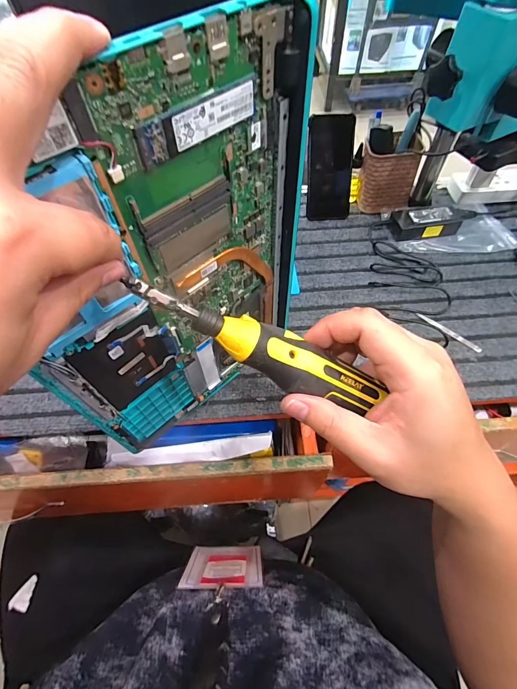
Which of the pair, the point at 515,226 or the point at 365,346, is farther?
the point at 515,226

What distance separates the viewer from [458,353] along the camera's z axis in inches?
18.56

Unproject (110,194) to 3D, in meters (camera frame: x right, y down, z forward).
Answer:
(-0.078, -0.079, 0.182)

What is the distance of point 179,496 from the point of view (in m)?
0.578

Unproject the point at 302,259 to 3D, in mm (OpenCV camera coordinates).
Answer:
(73, -141, 571)

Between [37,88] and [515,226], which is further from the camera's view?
[515,226]

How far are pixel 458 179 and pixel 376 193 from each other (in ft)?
0.573

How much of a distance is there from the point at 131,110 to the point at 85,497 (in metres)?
0.521

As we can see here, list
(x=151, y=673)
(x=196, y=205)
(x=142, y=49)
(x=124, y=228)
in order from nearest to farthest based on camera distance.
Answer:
1. (x=142, y=49)
2. (x=124, y=228)
3. (x=196, y=205)
4. (x=151, y=673)

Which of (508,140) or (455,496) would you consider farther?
(508,140)

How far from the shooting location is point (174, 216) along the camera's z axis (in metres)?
0.220

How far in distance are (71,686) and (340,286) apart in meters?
0.519

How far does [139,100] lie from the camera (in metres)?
0.164

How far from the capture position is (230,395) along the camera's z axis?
45.0 cm

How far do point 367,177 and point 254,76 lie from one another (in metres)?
0.449

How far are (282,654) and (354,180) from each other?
67.3 cm

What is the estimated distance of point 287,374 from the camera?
8.52 inches

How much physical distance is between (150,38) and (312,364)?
0.181 m

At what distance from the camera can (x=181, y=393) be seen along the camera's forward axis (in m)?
0.388

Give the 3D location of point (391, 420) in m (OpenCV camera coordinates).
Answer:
(0.080, 0.046, 0.208)

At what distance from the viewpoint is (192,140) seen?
19.3cm

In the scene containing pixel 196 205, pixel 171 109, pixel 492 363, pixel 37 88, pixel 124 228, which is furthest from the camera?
pixel 492 363

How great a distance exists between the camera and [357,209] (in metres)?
0.639
